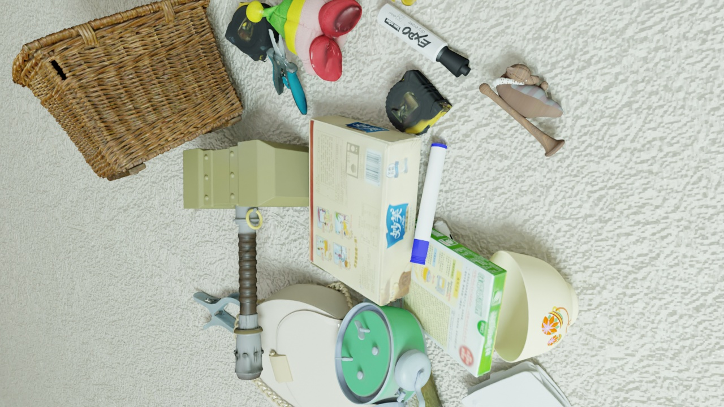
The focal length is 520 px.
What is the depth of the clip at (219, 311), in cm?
93.8
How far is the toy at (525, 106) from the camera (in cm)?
52.7
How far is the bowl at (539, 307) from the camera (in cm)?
56.3
